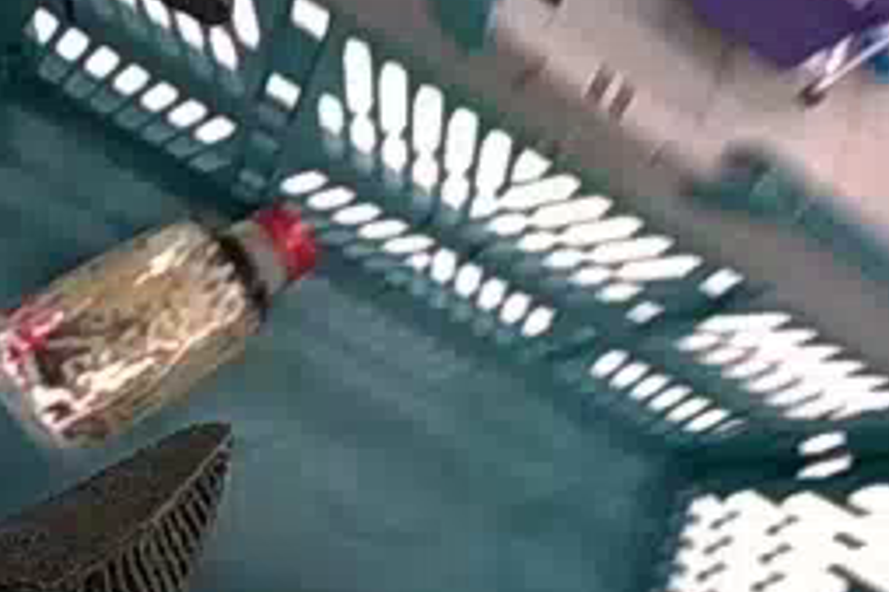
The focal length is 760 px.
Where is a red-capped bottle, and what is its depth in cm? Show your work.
Position in the image: (110, 345)
Endpoints: (115, 248), (195, 384)
Apparent size = √((195 − 115)² + (384 − 248)²) = 158 px
Real size ≈ 6.6 cm
Depth = focal length × real size ÷ apparent size = 760 × 6.6 ÷ 158 = 31.7 cm
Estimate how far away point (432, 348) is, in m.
0.430
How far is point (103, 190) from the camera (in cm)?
37.3
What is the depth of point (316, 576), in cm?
37.0
